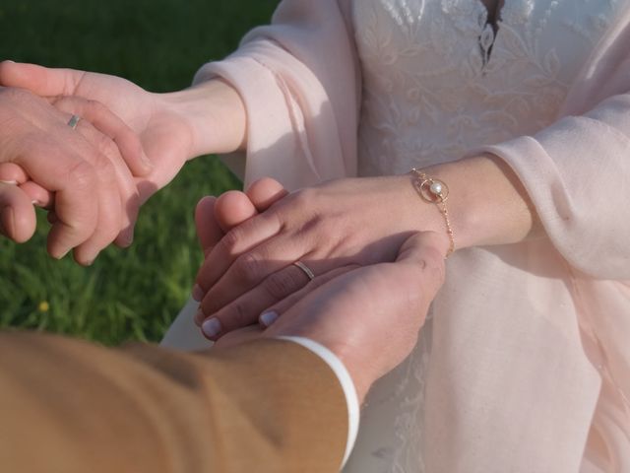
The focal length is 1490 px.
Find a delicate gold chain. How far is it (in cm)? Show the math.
Pixel: (436, 198)
Edges: (414, 168), (454, 250)
Apparent span = √((454 - 414)² + (250 - 168)²) = 91 px
True span ≈ 6.2 cm
Depth = focal length · true span / apparent span = 1490 · 6.2 / 91 = 101.5 cm
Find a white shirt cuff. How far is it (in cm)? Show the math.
Pixel: (343, 382)
Edges: (308, 338), (353, 446)
Apparent span = √((353 - 308)² + (446 - 338)²) = 117 px
True span ≈ 6.5 cm
Depth = focal length · true span / apparent span = 1490 · 6.5 / 117 = 82.8 cm
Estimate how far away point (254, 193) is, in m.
1.027
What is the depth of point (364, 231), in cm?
99.6
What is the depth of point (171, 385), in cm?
74.0
